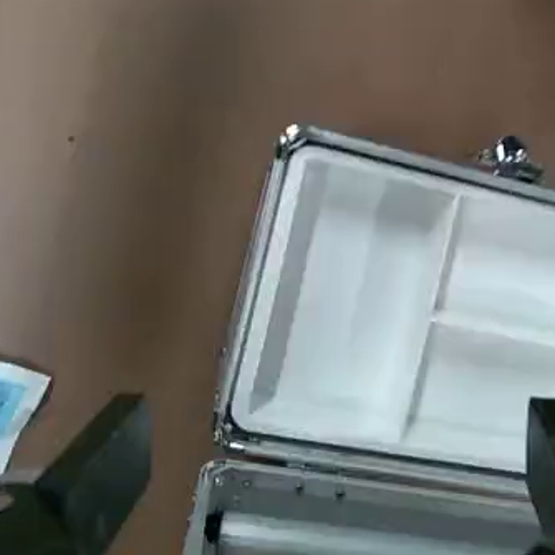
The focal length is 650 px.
In this image, is the lid @ <423, 295> less than 16 inches from the tips of the fingers? Answer yes or no.

Yes.

